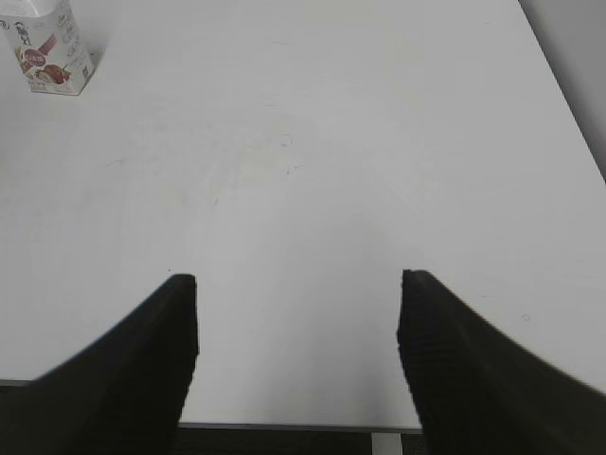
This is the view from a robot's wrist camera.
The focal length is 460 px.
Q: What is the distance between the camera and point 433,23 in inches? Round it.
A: Depth: 24 inches.
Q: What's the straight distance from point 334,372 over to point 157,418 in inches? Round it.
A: About 10 inches.
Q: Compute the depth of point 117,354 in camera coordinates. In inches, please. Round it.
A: Around 3 inches.
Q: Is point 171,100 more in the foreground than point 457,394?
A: no
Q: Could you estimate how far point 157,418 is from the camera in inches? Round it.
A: The camera is 4 inches from point 157,418.
